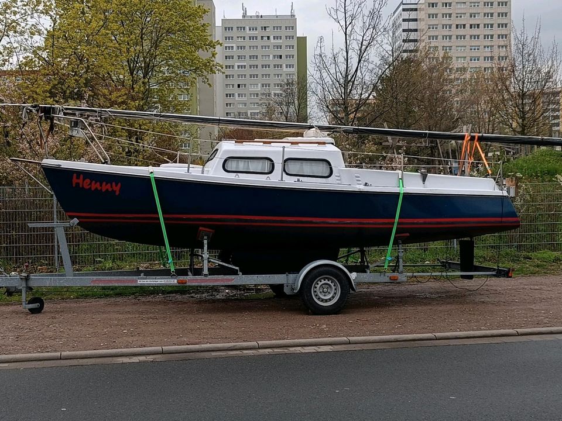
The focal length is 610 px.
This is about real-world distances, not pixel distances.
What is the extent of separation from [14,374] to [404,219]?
21.8ft

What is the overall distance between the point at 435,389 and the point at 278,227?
456 centimetres

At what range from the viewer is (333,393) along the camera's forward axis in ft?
20.4

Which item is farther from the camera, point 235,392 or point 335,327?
point 335,327

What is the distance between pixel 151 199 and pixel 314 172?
2791 millimetres

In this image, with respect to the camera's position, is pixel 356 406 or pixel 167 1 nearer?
pixel 356 406

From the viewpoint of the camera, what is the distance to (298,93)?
4409cm

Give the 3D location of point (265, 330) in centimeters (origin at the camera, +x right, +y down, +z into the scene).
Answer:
(-23, 175, 893)

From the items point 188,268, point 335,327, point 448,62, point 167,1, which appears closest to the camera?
point 335,327

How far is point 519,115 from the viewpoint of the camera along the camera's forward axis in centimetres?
2941

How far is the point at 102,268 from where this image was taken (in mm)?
13414

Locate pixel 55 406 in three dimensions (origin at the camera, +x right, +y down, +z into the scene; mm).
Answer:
(-2169, 1882, 5859)

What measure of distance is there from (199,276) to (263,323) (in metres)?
1.45

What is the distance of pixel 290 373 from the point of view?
22.8 feet

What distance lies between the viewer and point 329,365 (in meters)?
7.29

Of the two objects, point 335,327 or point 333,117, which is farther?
point 333,117

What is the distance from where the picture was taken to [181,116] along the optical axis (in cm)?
1048

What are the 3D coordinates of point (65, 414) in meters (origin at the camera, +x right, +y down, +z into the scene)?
(-1.98, 1.88, 5.61)

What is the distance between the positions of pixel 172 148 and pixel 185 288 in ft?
43.4

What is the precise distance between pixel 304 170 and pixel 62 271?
6.47 m

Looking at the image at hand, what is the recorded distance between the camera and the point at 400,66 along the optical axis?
2589cm

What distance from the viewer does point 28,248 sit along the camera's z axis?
13406mm

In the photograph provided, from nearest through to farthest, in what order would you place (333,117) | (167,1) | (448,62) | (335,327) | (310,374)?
1. (310,374)
2. (335,327)
3. (333,117)
4. (167,1)
5. (448,62)
